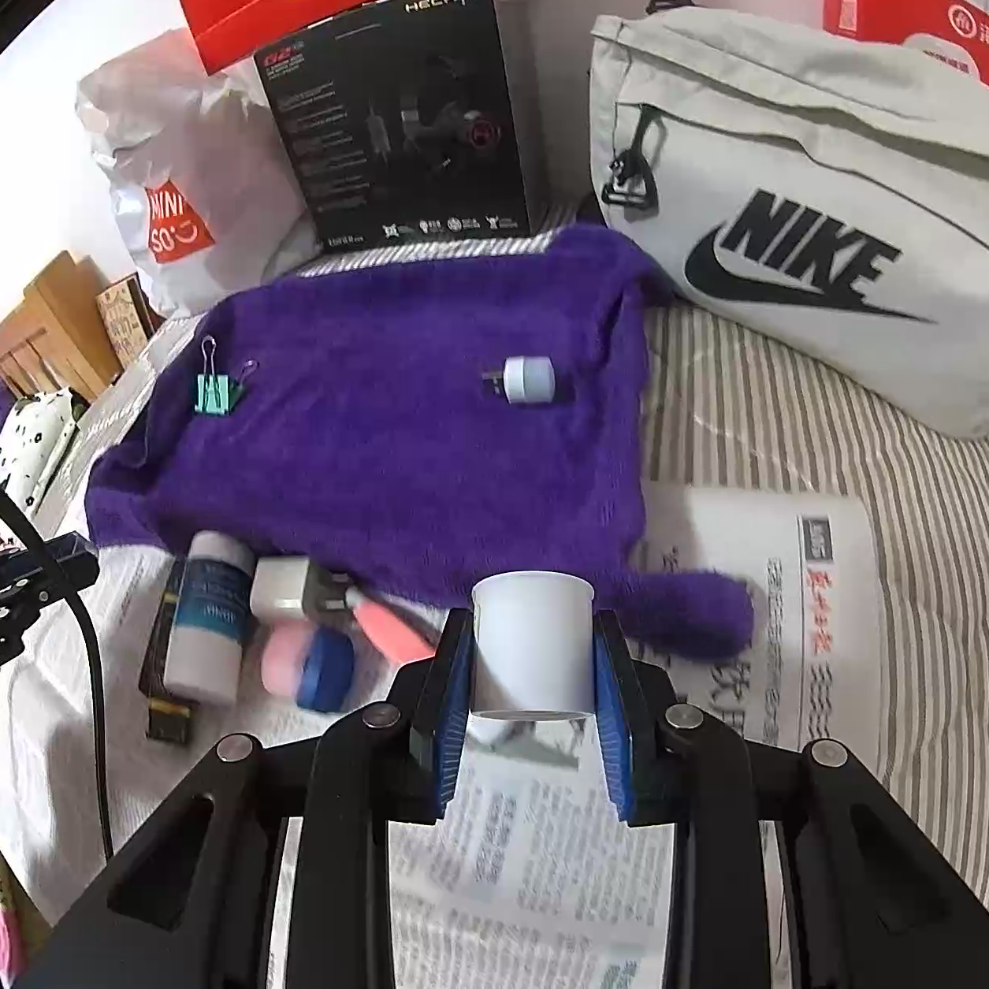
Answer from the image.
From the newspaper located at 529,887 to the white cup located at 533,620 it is 108 mm.
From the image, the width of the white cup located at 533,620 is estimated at 26 mm.
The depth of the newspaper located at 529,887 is 126 mm.
